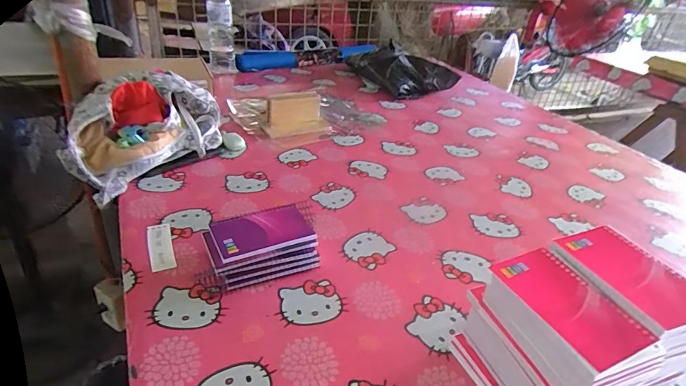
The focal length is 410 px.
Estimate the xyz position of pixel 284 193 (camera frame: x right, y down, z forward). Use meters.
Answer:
(-0.108, 0.001, 0.759)

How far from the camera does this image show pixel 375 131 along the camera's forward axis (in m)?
1.040

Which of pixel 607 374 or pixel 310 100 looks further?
pixel 310 100

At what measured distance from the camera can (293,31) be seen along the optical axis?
161.6cm

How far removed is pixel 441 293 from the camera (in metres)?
0.576

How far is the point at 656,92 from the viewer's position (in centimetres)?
183.1

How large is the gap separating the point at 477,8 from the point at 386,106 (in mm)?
1177

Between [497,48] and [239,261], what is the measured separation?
1.722 m

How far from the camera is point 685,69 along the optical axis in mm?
1651

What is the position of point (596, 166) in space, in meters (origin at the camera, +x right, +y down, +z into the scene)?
(0.595, -0.062, 0.976)

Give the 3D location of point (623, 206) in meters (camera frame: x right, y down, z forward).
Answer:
(0.558, 0.027, 0.826)

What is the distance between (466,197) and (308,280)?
379 millimetres

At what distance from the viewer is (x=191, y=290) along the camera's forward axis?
1.782 ft

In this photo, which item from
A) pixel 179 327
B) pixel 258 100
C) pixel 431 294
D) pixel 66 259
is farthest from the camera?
pixel 66 259

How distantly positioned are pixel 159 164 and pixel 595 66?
7.221ft

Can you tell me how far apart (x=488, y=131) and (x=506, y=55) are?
958mm

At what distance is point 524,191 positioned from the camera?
84.4 centimetres

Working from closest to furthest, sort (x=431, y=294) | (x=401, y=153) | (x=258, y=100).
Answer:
1. (x=431, y=294)
2. (x=401, y=153)
3. (x=258, y=100)

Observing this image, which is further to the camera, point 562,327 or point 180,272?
point 180,272

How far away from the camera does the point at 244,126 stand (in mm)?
1008

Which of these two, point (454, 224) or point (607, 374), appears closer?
point (607, 374)

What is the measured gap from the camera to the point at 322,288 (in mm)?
565

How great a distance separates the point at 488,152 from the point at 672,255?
1.342ft
